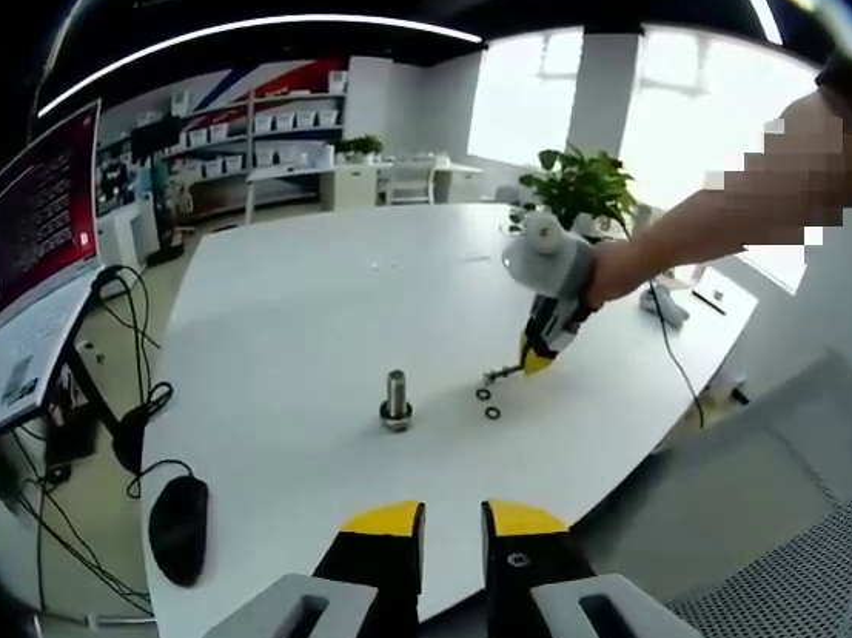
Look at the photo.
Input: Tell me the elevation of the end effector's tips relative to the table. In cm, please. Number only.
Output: 16.7
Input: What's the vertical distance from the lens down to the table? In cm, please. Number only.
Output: 28.4
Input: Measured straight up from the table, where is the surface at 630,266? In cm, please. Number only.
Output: 20.5
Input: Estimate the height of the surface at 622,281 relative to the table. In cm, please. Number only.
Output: 18.8
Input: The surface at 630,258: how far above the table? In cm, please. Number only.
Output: 21.2
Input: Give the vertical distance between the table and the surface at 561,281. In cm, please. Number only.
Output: 17.5
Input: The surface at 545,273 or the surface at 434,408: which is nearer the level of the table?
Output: surface at 434,408
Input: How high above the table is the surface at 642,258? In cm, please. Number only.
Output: 21.6
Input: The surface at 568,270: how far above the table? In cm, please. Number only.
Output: 18.8
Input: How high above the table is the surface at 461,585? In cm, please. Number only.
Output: 0.0
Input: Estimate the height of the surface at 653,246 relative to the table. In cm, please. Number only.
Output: 23.1
